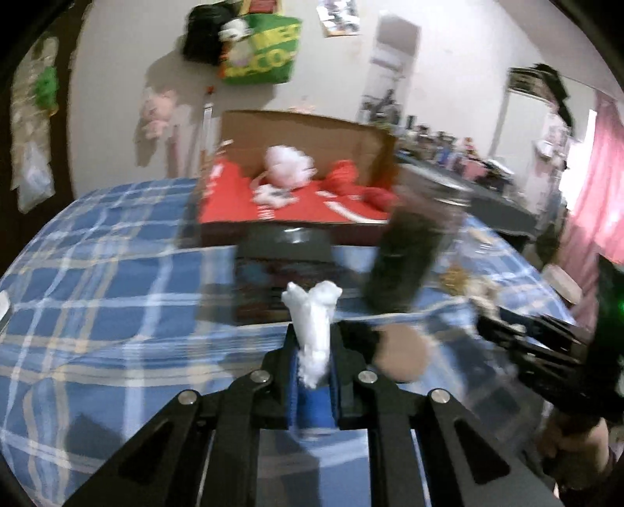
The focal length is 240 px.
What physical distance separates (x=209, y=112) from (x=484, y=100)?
1.948 metres

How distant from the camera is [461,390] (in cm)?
15.0

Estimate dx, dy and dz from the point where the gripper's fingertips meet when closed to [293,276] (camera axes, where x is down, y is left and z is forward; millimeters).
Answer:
(-31, 12, 18)

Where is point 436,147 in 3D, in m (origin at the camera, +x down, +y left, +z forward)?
(-0.749, -0.749, 1.170)

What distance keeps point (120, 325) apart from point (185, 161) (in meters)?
1.227

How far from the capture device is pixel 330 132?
0.420 m

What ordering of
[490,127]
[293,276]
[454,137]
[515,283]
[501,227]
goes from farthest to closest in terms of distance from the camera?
1. [490,127]
2. [454,137]
3. [501,227]
4. [515,283]
5. [293,276]

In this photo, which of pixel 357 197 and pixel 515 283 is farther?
pixel 357 197

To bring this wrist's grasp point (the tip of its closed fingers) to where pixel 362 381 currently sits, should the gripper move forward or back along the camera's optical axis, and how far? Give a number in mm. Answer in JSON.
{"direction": "back", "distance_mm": 55}

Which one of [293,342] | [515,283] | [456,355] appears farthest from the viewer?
[515,283]

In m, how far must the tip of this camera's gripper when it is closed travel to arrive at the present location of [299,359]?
0.034

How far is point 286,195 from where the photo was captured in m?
0.347

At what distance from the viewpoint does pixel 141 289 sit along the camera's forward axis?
17.5 cm

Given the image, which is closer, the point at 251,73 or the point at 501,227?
the point at 251,73

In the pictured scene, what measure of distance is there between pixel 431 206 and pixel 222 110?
4.037ft

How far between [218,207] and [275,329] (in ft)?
0.593

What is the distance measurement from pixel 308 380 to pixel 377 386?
0.108ft

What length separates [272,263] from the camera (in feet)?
0.459

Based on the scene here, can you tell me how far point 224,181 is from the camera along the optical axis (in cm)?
32.8

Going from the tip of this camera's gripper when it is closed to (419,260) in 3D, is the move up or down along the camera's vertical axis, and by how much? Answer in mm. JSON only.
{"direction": "up", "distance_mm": 43}

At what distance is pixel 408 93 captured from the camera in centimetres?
108.4

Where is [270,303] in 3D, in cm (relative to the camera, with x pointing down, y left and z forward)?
(2.2, 2.9, 16.0)

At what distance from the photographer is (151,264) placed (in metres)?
0.201

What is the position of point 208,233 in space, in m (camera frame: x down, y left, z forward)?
(-0.037, 0.102, 0.217)

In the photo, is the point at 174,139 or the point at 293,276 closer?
the point at 293,276

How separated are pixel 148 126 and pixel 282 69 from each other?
0.683m

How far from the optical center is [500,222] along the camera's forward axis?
3.273 ft
